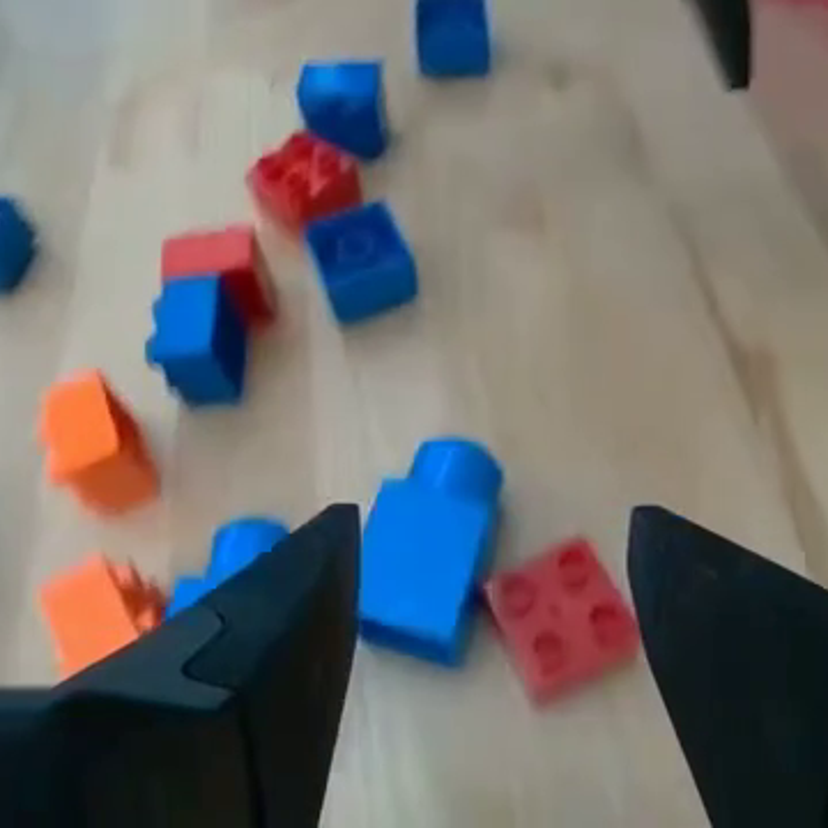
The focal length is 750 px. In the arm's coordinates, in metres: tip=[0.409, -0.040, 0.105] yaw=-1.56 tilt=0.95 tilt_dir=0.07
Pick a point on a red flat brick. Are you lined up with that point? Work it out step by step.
Red flat brick: pixel (560, 615)
Going straight down, the gripper lands at: (499, 720)
Offset right in the image ~ 0.016 m
Offset up in the image ~ 0.021 m
Image right, in the arm's axes = (cos(yaw), sin(yaw)) = (cos(-1.56), sin(-1.56)) = (0.011, -1.000)
Image up, in the arm's axes = (-sin(yaw), cos(yaw)) = (1.000, 0.011)
Move = offset right * image right + offset up * image up = 0.016 * (0.011, -1.000) + 0.021 * (1.000, 0.011) = (0.021, -0.016) m
Target = tip + move = (0.409, -0.040) + (0.021, -0.016) = (0.430, -0.056) m
Length of the move = sqrt(0.021**2 + (-0.016)**2) = 0.026 m
Lined up (within 0.02 m)? 0.026 >= 0.02, so no
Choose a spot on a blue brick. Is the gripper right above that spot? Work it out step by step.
Blue brick: pixel (431, 548)
Going straight down, the gripper lands at: (499, 720)
Offset right in the image ~ -0.016 m
Offset up in the image ~ 0.036 m
Image right, in the arm's axes = (cos(yaw), sin(yaw)) = (cos(-1.56), sin(-1.56)) = (0.011, -1.000)
Image up, in the arm's axes = (-sin(yaw), cos(yaw)) = (1.000, 0.011)
Move = offset right * image right + offset up * image up = -0.016 * (0.011, -1.000) + 0.036 * (1.000, 0.011) = (0.036, 0.016) m
Target = tip + move = (0.409, -0.040) + (0.036, 0.016) = (0.445, -0.024) m
Length of the move = sqrt(0.036**2 + 0.016**2) = 0.039 m
Lined up (within 0.02 m)? 0.039 >= 0.02, so no
